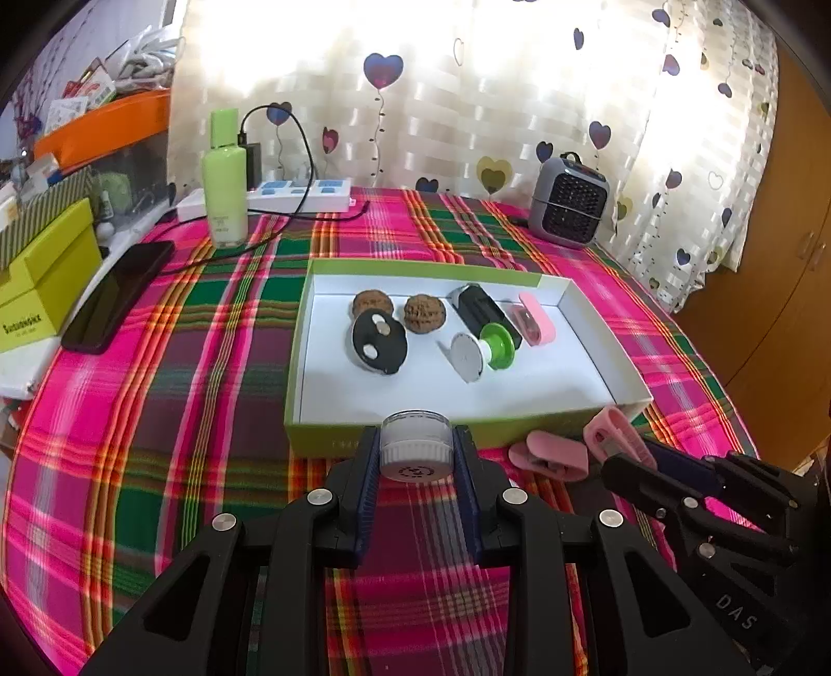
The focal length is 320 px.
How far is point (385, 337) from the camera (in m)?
0.207
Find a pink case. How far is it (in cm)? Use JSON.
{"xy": [538, 317], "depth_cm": 24.4}
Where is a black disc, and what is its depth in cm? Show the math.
Position in the image: (378, 342)
Edges: (352, 325), (405, 356)
Apparent size = √((405 − 352)² + (356 − 325)²) = 61 px
Real size ≈ 4.0 cm
Depth = focal length × real size / apparent size = 320 × 4.0 / 61 = 21.0 cm
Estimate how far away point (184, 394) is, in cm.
16.8
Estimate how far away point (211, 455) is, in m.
0.147
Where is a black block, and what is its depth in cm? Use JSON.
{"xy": [483, 310], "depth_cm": 23.9}
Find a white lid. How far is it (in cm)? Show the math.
Position in the image: (414, 442)
Edges: (379, 447), (453, 447)
Apparent size = 453 − 379 = 74 px
Real size ≈ 2.5 cm
Depth = focal length × real size / apparent size = 320 × 2.5 / 74 = 10.8 cm
